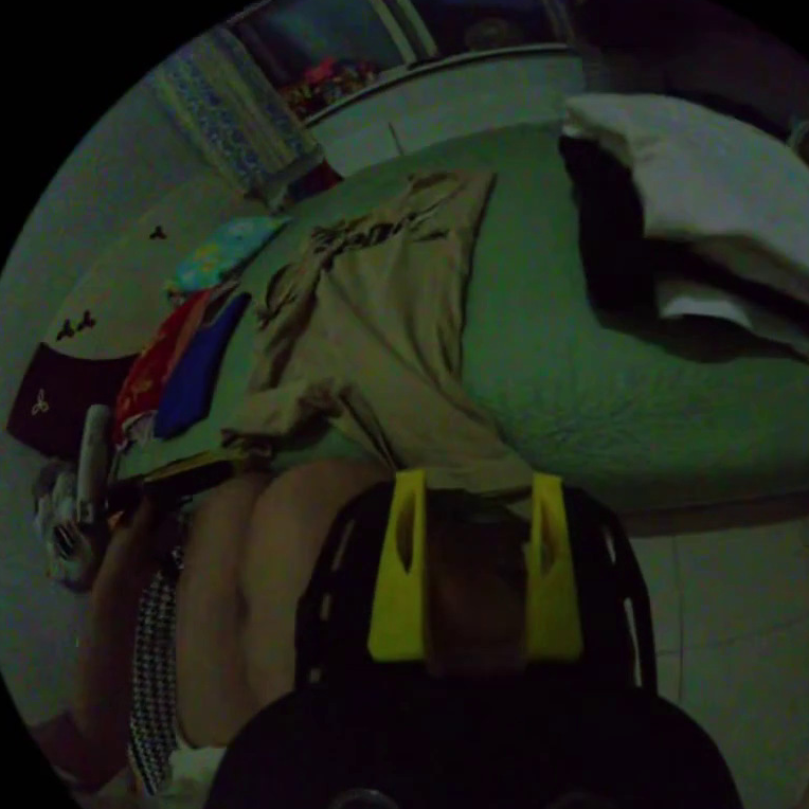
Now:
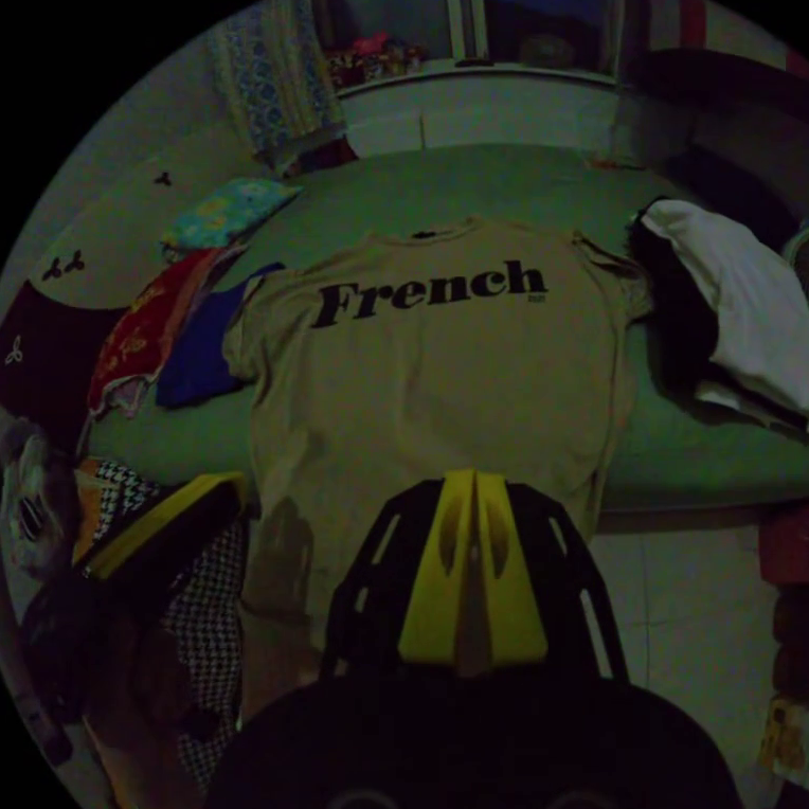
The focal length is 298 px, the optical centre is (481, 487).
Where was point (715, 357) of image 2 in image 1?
[649, 229]
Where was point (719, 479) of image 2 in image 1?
[734, 444]
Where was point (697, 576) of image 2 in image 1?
[746, 582]
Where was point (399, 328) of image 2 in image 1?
[319, 327]
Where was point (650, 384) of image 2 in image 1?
[589, 313]
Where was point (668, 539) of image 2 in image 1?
[708, 536]
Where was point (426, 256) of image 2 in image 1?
[361, 250]
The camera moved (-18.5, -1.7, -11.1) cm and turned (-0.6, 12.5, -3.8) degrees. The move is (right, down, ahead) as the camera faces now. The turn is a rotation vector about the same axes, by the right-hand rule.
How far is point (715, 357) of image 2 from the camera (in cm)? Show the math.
Match in image 1: (649, 229)
Lens distortion: too large to triangulate
Depth by eye ~ 27.3 cm
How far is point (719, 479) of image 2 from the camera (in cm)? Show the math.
Match in image 1: (734, 444)
Lens distortion: too large to triangulate
Depth by eye ~ 38.8 cm
